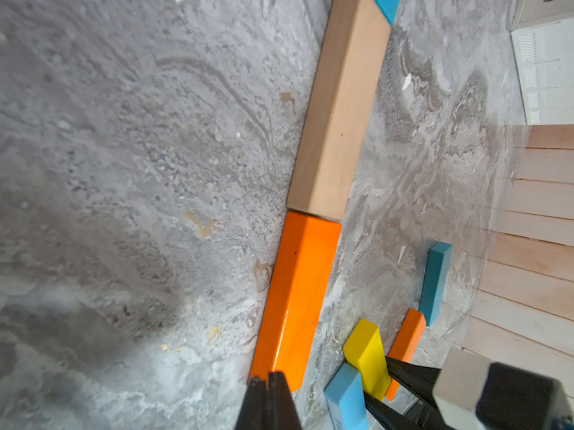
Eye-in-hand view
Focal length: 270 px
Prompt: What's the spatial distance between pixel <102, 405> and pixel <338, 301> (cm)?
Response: roughly 14 cm

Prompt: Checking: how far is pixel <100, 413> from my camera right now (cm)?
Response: roughly 8 cm

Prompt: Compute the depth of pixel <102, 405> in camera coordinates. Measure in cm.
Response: roughly 8 cm

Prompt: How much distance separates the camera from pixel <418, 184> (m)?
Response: roughly 0.25 m

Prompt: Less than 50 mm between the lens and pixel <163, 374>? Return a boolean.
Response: false

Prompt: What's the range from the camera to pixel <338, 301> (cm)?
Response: roughly 19 cm

